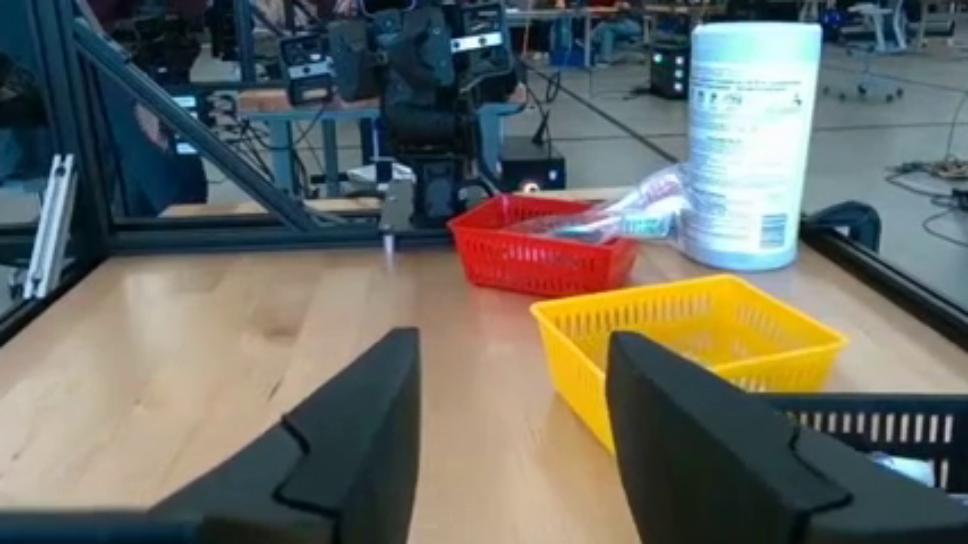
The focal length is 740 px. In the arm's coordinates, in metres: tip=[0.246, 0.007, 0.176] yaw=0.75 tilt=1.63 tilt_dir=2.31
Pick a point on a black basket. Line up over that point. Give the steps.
Black basket: pixel (957, 431)
Going straight down, the gripper lands: below the image
Error right in the image ≈ 0.232 m
Error up in the image ≈ 0.216 m
Image right, in the arm's axes = (cos(yaw), sin(yaw)) = (cos(0.75), sin(0.75)) = (0.732, 0.682)
Image up, in the arm's axes = (-sin(yaw), cos(yaw)) = (-0.682, 0.732)
Move = error right × image right + error up × image up = 0.232 × (0.732, 0.682) + 0.216 × (-0.682, 0.732) = (0.023, 0.316) m
Goal = tip + move = (0.246, 0.007) + (0.023, 0.316) = (0.269, 0.323) m
Length of the move = √(0.023² + 0.316²) = 0.317 m
Already lined up (within 0.02 m)? 0.317 ≥ 0.02, so no
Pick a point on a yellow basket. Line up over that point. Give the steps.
Yellow basket: pixel (715, 320)
Going straight down, the gripper lands: below the image
Error right in the image ≈ 0.168 m
Error up in the image ≈ 0.377 m
Image right, in the arm's axes = (cos(yaw), sin(yaw)) = (cos(0.75), sin(0.75)) = (0.732, 0.682)
Image up, in the arm's axes = (-sin(yaw), cos(yaw)) = (-0.682, 0.732)
Move = error right × image right + error up × image up = 0.168 × (0.732, 0.682) + 0.377 × (-0.682, 0.732) = (-0.134, 0.391) m
Goal = tip + move = (0.246, 0.007) + (-0.134, 0.391) = (0.112, 0.398) m
Length of the move = √((-0.134)² + 0.391²) = 0.413 m
Already lined up (within 0.02 m)? 0.413 ≥ 0.02, so no
